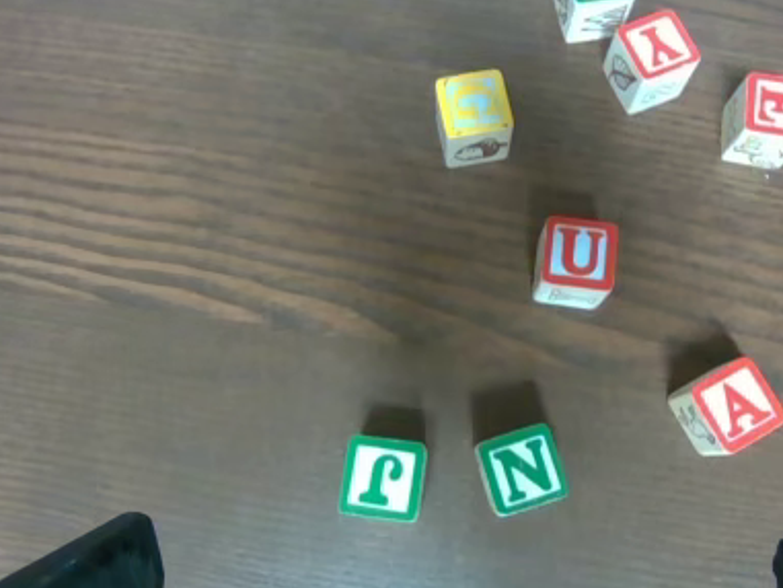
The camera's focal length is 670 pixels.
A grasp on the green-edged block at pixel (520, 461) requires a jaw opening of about 0.030 metres.
